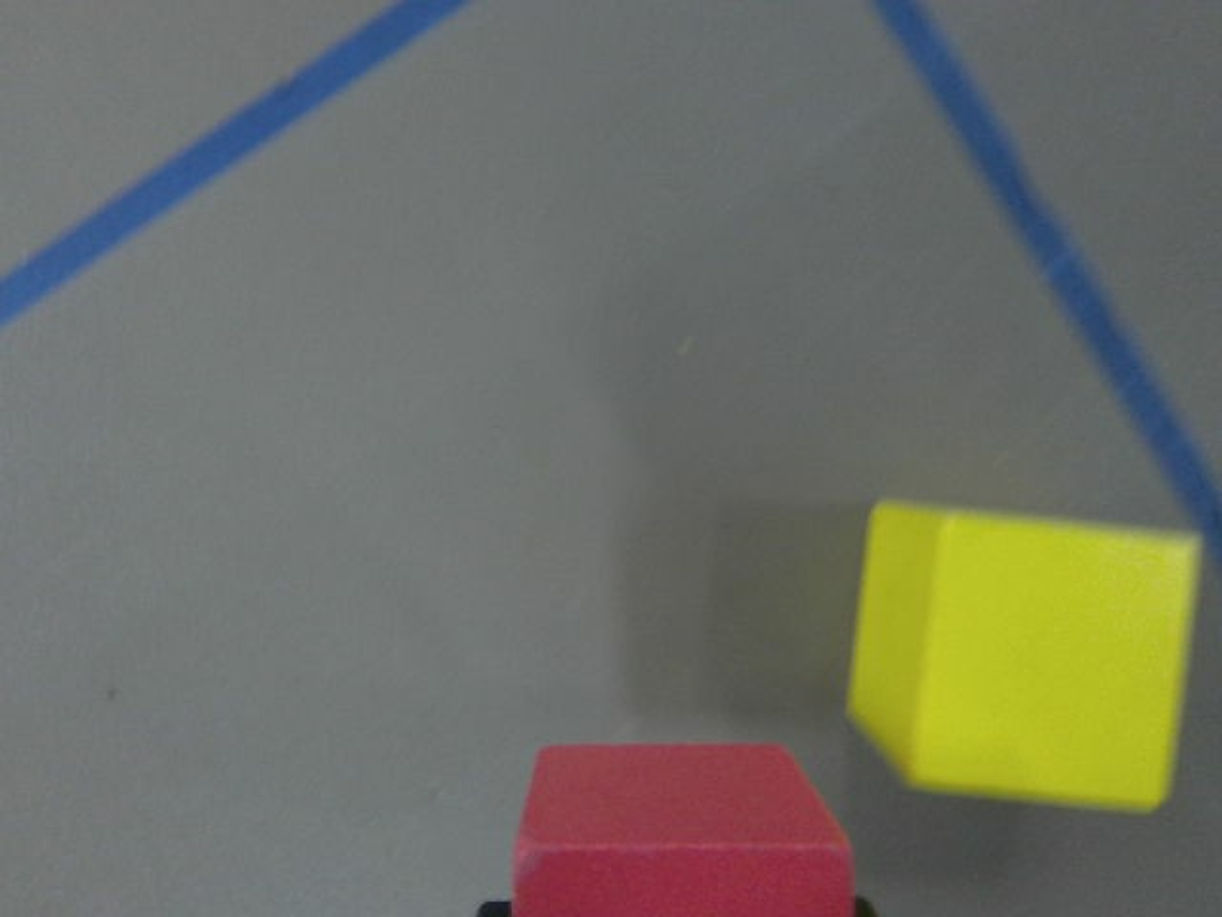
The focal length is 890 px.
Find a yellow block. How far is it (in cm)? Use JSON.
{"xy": [1028, 652], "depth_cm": 16.9}
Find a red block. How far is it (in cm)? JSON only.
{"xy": [682, 828], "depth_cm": 14.1}
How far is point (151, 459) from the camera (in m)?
0.223
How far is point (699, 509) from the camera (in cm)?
22.3
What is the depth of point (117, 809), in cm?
22.6
